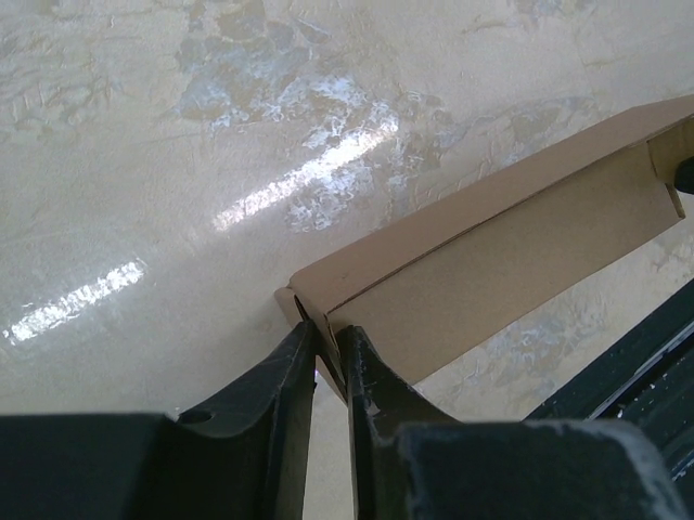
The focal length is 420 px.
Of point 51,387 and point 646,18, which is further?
point 646,18

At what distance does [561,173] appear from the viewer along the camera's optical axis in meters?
0.175

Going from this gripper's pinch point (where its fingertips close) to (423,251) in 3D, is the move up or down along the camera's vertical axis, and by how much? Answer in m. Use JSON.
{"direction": "up", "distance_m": 0.029}

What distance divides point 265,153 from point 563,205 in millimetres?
156

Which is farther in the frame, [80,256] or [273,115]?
[273,115]

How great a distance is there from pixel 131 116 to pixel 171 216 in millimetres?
56

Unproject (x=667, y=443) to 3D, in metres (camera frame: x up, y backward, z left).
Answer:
(-0.128, -0.297, -0.223)

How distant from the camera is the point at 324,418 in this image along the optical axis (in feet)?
0.795

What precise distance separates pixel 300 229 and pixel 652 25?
0.305 m

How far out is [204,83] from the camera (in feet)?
0.759

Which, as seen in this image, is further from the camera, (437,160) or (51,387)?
(437,160)

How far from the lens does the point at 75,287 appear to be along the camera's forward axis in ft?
0.698

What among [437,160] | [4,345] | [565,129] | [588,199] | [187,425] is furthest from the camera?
[565,129]

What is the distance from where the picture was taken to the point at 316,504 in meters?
0.240

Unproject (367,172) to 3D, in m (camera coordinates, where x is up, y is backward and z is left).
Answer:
(0.054, -0.253, -0.008)

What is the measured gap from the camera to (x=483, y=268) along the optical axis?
0.171m

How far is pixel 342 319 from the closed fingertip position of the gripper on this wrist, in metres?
0.007

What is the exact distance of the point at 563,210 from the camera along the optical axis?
0.181m

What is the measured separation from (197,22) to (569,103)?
0.802ft

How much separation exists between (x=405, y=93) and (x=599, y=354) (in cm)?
22.0

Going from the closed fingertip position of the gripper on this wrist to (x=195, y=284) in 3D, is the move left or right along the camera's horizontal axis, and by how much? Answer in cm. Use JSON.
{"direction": "left", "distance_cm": 7.7}

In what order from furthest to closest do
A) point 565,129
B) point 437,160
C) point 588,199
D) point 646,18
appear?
point 646,18, point 565,129, point 437,160, point 588,199

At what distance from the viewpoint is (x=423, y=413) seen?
0.245 ft

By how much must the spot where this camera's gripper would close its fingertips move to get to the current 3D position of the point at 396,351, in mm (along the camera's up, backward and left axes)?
(-9, -12, -24)

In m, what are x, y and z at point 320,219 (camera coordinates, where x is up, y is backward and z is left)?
(0.025, -0.245, 0.019)

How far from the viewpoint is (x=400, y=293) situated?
15.8 cm

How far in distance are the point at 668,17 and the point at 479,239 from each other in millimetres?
294
